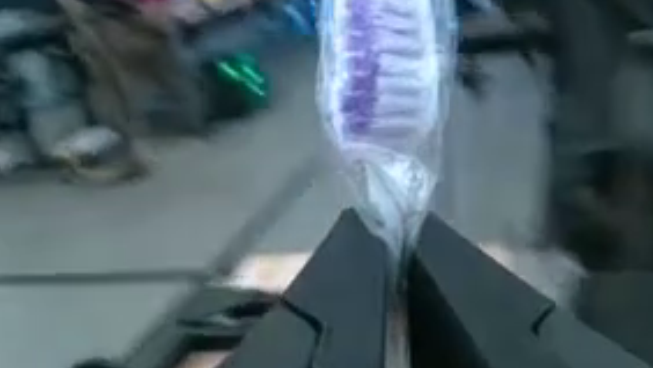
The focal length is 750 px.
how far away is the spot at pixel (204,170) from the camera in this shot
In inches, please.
162.0 inches

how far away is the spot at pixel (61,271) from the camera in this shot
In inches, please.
127.2 inches

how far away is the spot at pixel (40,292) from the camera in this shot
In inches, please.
121.0 inches

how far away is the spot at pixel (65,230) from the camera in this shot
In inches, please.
146.3 inches

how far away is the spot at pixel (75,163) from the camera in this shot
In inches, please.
173.5 inches

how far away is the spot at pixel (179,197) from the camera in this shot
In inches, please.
149.5 inches

